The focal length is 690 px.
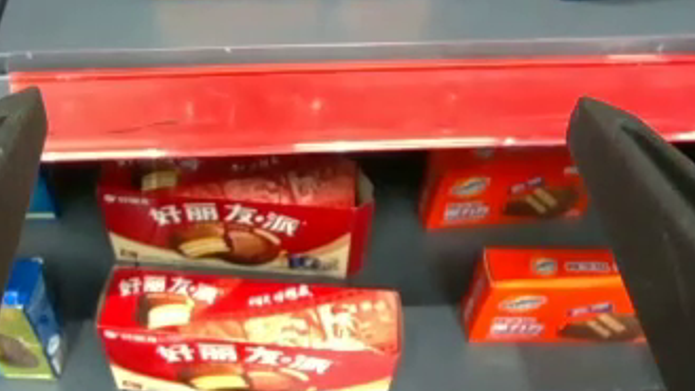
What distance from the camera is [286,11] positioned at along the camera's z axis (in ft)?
1.04

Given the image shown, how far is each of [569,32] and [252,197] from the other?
37.5cm

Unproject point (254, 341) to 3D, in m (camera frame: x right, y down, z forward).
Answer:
(-0.076, 0.115, 0.557)

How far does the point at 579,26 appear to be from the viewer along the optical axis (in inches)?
12.64

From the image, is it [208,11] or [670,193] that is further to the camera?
[208,11]

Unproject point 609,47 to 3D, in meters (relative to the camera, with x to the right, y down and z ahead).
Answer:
(0.116, -0.067, 0.318)

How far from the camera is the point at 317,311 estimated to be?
1.876ft

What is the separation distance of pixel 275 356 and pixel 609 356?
1.072 feet

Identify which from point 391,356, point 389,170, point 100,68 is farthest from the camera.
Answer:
point 389,170

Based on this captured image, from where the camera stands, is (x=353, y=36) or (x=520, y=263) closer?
(x=353, y=36)

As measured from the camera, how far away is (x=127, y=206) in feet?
2.10

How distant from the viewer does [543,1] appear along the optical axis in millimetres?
332

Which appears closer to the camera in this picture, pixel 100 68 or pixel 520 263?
pixel 100 68

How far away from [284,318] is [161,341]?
101mm

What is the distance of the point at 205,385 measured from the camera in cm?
61.0

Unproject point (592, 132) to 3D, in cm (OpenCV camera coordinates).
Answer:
(4.0, -1.1, 11.9)

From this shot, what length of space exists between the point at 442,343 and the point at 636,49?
0.42m

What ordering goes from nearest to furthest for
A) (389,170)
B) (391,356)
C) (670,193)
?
(670,193)
(391,356)
(389,170)

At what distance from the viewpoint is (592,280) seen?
0.63m

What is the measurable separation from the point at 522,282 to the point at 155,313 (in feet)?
1.03

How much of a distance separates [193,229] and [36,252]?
0.574 ft

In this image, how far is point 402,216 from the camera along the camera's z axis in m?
0.76

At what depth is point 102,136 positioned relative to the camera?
30.1cm
